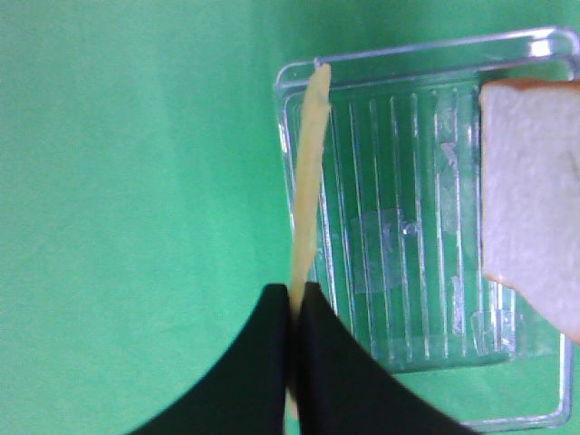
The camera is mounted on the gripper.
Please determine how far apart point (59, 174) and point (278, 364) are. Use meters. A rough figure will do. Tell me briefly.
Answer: distance from point (59, 174) to point (278, 364) is roughly 0.23 metres
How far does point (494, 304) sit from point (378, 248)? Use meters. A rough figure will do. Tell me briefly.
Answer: Going straight from point (378, 248) to point (494, 304) covers 0.08 metres.
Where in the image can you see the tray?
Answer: (408, 227)
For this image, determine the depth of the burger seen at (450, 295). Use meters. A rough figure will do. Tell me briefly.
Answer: I can't find the burger in this picture.
